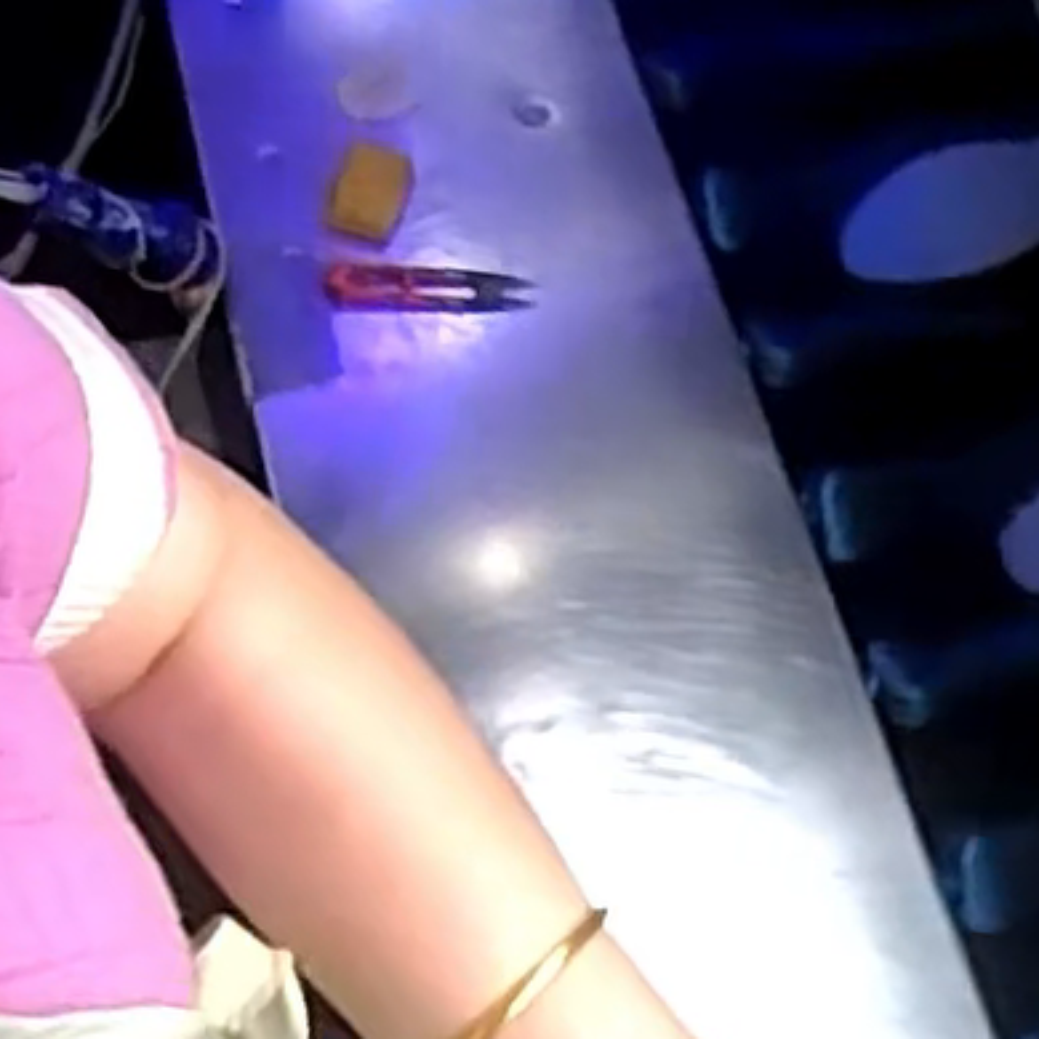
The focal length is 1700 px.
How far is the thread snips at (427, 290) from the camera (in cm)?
84.2
